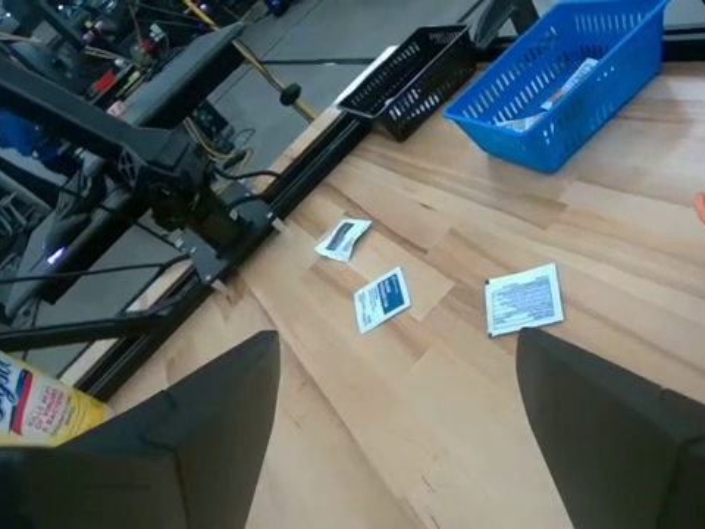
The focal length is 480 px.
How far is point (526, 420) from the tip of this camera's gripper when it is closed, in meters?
0.195

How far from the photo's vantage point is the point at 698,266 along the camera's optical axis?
0.869 ft

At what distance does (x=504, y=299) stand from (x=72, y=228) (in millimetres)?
975

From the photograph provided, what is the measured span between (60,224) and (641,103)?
108.8 centimetres

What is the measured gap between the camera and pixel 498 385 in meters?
0.293

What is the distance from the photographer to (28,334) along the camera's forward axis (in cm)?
53.0

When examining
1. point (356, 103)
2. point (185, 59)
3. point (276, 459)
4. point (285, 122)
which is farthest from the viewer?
point (285, 122)

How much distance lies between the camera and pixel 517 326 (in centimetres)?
31.0

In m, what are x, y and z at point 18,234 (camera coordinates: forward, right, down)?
(4.698, -3.305, -0.298)

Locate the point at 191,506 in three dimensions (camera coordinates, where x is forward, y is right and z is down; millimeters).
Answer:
(61, -21, 31)

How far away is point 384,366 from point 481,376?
0.080 metres

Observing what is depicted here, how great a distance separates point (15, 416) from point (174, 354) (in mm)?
163

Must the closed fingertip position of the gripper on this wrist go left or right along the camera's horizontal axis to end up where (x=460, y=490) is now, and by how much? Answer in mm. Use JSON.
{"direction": "right", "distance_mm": 50}

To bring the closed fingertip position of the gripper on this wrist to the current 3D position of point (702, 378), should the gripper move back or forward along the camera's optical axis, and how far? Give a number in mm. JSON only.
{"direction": "forward", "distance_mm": 121}

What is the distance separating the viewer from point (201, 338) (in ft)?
1.806

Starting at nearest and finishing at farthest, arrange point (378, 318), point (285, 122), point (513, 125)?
1. point (378, 318)
2. point (513, 125)
3. point (285, 122)

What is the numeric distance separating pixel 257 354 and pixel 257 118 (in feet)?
13.192

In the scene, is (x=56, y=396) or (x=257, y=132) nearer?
(x=56, y=396)

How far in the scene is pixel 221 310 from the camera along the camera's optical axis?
56.7 centimetres

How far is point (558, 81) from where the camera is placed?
1.455 ft

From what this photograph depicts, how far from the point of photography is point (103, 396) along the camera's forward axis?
23.19 inches

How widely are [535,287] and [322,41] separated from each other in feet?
15.350

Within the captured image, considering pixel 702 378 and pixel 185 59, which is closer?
pixel 702 378

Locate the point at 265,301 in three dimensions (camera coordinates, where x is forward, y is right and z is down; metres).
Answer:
(0.520, -0.095, 0.041)

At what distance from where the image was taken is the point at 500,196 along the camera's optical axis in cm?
40.2

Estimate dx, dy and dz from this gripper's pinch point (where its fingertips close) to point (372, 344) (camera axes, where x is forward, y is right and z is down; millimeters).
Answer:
(272, 4, 45)

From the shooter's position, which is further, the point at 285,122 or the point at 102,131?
the point at 285,122
